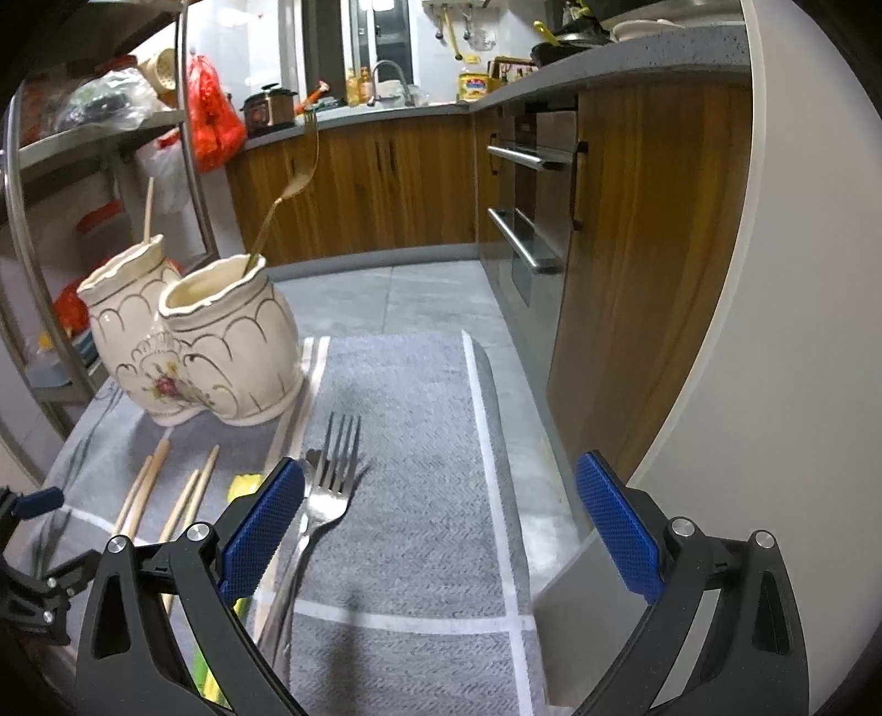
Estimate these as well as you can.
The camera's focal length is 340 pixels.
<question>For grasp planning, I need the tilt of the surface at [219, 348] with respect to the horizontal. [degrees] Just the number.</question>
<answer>73</answer>
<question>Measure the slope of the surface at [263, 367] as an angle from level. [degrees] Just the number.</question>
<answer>89</answer>
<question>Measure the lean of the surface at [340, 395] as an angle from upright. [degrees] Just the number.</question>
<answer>90</answer>
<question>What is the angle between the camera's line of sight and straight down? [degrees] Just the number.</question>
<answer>52</answer>
